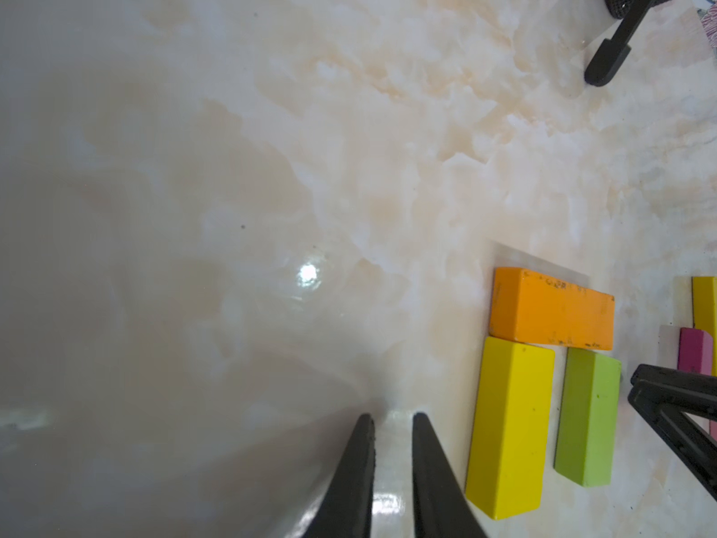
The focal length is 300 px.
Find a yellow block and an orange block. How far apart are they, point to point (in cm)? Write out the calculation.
Yellow block: at (514, 390), depth ≈ 11.7 cm
Orange block: at (544, 311), depth ≈ 13.1 cm
Offset across the image ≈ 3.2 cm
Depth offset = 13.1 - 11.7 = 1.4 cm
Distance = √(offset across the image² + depth offset²) = √(3.2² + 1.4²) = 3.5 cm
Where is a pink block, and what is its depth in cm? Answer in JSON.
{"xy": [695, 341], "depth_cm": 25.8}
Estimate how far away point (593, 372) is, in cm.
15.1
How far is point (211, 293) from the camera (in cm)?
7.6
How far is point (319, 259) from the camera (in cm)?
9.2
